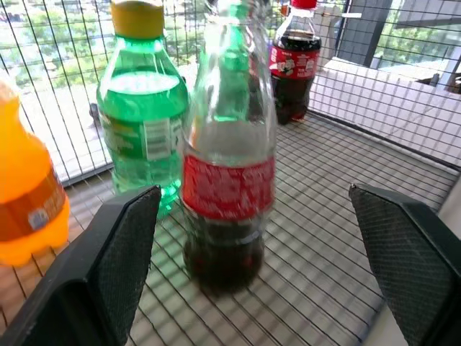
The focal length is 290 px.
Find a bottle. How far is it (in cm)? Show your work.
Position in the image: (217, 209)
Opposite edges: (184, 145), (274, 147)
Span in the image = sqrt((274 - 184)^2 + (147 - 145)^2) = 90 px
Real span: about 4.5 cm
Distance = focal length * real span / span in the image = 290 * 4.5 / 90 = 14.5 cm
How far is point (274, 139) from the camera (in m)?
0.144
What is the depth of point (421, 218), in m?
0.069
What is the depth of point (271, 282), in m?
0.205
